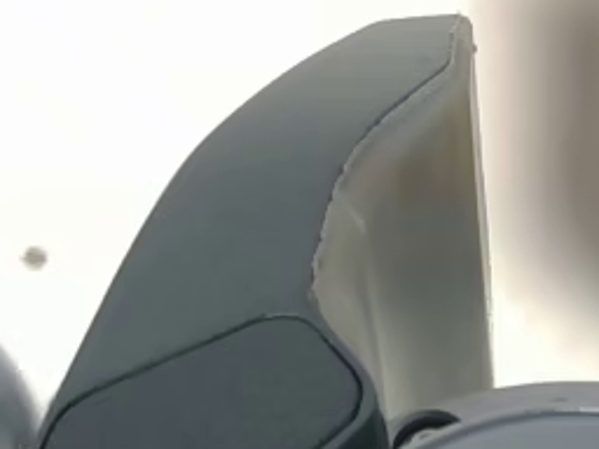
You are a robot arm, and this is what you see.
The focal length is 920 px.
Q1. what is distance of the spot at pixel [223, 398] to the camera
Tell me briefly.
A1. Somewhere near 2.9 inches.

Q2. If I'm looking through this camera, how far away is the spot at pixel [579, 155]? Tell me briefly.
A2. Maybe 7.9 inches.

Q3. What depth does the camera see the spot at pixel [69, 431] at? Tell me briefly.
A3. Around 2.9 inches.

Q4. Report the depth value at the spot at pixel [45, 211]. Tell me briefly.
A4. 11.2 inches.

